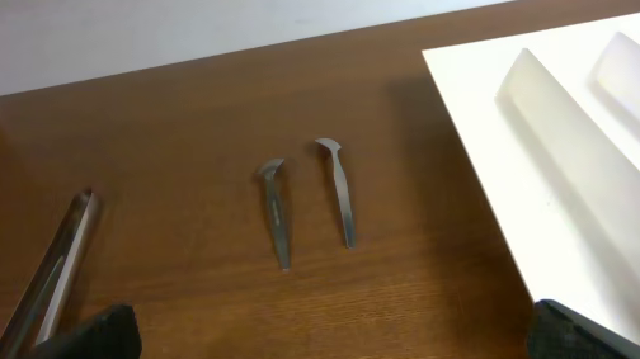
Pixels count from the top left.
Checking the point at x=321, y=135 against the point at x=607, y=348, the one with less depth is the point at x=607, y=348.
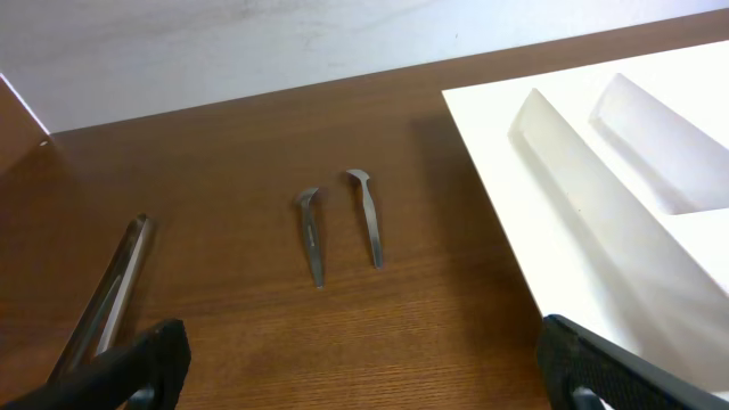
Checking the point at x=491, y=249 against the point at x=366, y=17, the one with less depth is the point at x=491, y=249.
